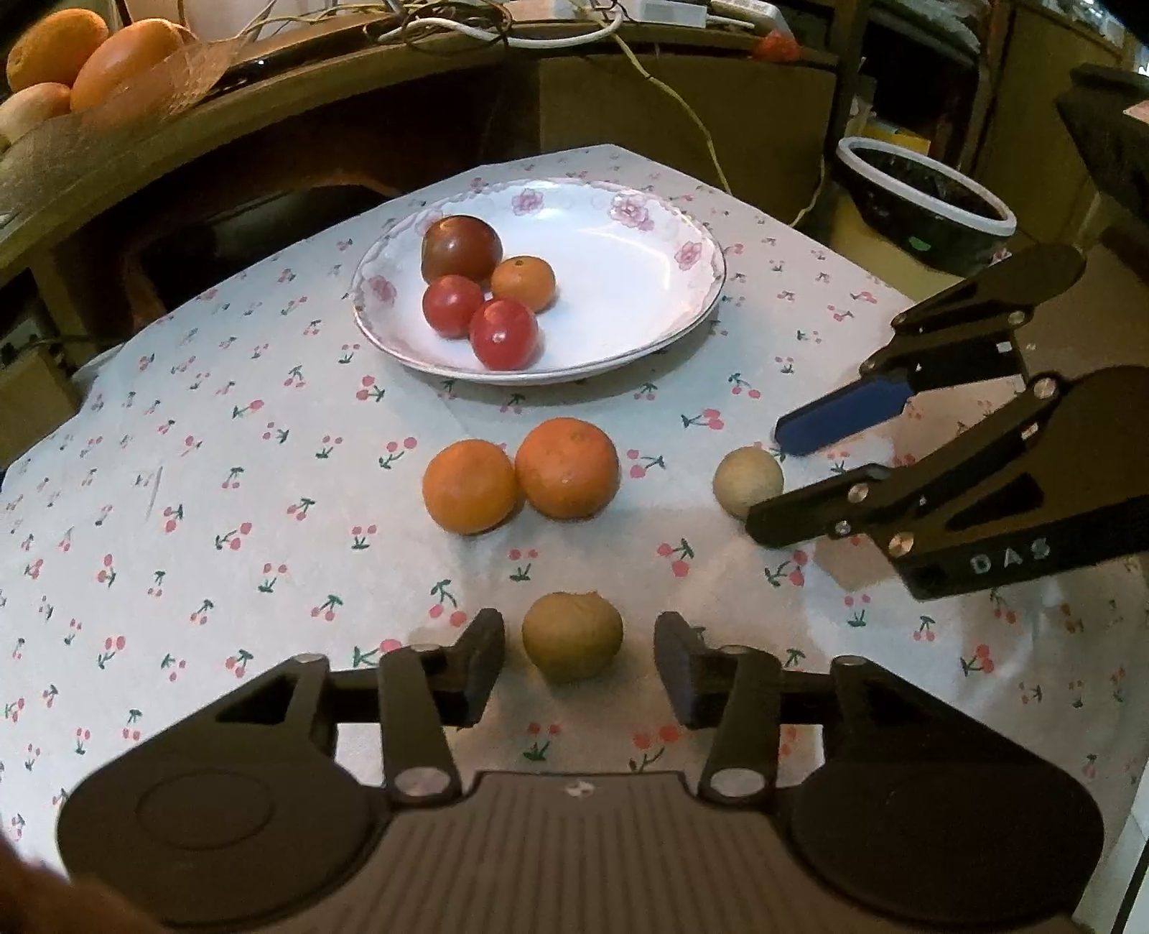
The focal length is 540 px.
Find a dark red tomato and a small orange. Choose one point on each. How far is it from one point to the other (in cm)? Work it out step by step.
Dark red tomato: at (504, 329), depth ≈ 20.8 cm
Small orange: at (568, 462), depth ≈ 17.4 cm
Gap in the image plane ≈ 6.3 cm
Depth gap = 20.8 - 17.4 = 3.4 cm
Straight-line distance = √(gap in the image plane² + depth gap²) = √(6.3² + 3.4²) = 7.2 cm
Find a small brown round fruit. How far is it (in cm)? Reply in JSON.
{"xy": [460, 244], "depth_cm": 23.3}
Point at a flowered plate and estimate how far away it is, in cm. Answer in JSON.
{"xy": [640, 274], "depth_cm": 26.5}
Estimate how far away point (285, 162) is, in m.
0.321
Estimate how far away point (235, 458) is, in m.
0.208
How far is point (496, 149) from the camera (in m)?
0.417
